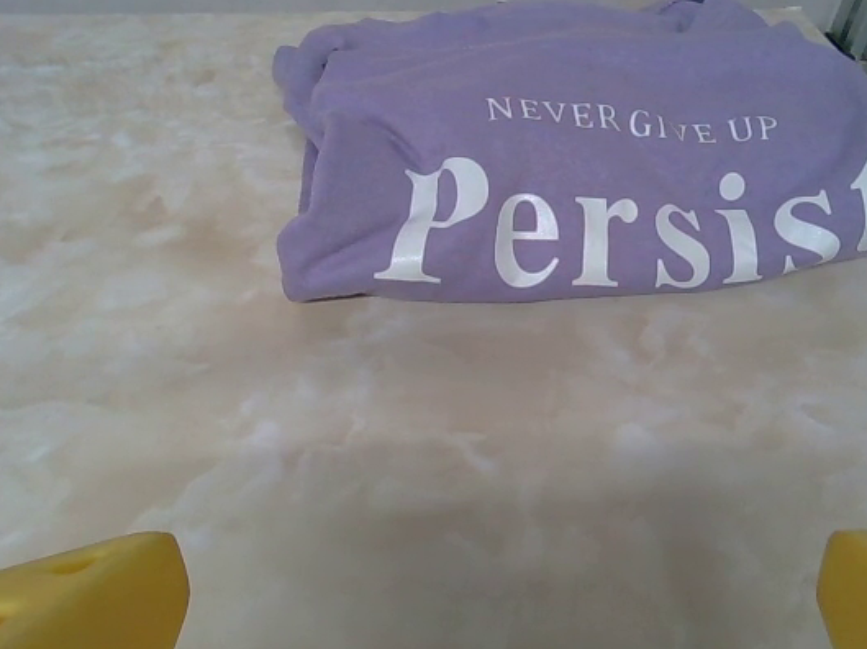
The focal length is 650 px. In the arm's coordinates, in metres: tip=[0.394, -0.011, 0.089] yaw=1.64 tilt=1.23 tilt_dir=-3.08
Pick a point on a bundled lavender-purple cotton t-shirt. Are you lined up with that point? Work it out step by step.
Bundled lavender-purple cotton t-shirt: pixel (507, 151)
Spot straight below the gripper: below the image
Gap right in the image ~ 0.002 m
Gap up in the image ~ 0.159 m
Image right, in the arm's axes = (cos(yaw), sin(yaw)) = (cos(1.64), sin(1.64)) = (-0.069, 0.998)
Image up, in the arm's axes = (-sin(yaw), cos(yaw)) = (-0.998, -0.069)
Move = gap right * image right + gap up * image up = 0.002 * (-0.069, 0.998) + 0.159 * (-0.998, -0.069) = (-0.159, -0.009) m
New position = tip + move = (0.394, -0.011) + (-0.159, -0.009) = (0.235, -0.020) m
Distance to move = sqrt((-0.159)**2 + (-0.009)**2) = 0.159 m
Lined up (within 0.02 m)? 0.159 >= 0.02, so no
